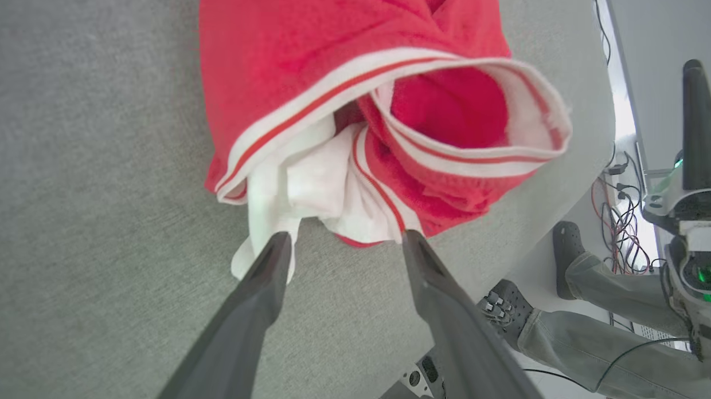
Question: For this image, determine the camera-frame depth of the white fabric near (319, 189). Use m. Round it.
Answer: 0.13 meters

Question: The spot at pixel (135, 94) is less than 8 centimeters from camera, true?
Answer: No

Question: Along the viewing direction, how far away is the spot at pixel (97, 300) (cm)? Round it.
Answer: 13 centimeters

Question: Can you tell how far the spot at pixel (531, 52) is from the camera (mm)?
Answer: 300 millimeters

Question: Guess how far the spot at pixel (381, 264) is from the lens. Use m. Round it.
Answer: 0.21 meters

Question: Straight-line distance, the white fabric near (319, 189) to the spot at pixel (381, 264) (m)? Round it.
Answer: 0.10 meters

